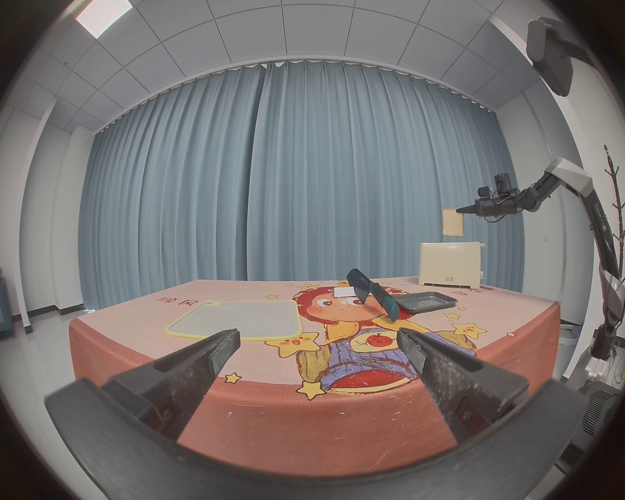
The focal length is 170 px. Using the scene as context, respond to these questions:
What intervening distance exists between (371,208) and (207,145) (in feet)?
4.826

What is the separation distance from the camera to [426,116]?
1199 mm

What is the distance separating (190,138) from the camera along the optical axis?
1.151m

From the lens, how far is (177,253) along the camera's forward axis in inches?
46.97

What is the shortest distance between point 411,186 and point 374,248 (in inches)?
24.07

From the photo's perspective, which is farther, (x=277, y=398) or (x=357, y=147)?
(x=357, y=147)

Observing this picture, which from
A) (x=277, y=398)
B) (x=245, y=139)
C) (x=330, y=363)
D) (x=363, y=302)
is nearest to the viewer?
(x=277, y=398)

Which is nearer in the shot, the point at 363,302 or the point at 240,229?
the point at 363,302

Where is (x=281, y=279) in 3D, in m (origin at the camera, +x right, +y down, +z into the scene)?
(-0.227, 0.217, 1.200)

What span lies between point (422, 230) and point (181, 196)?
2.026 metres

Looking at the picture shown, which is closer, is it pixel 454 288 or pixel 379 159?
pixel 454 288

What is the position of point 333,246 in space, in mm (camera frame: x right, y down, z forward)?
(146, -22, 1198)

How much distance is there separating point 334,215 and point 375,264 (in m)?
0.481

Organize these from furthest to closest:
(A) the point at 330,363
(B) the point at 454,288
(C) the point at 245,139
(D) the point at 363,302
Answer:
(C) the point at 245,139, (B) the point at 454,288, (D) the point at 363,302, (A) the point at 330,363

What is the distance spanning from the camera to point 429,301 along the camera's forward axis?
37.1 cm

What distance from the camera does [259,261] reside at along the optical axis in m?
1.196

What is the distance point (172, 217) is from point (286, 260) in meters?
1.085

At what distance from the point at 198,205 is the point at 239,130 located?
0.718m

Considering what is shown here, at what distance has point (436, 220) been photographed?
123.0cm

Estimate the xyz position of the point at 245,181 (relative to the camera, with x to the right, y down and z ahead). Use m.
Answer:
(-0.506, -0.518, 1.183)

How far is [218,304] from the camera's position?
392 millimetres

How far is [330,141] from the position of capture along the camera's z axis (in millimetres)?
1189

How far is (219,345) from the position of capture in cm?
7.7
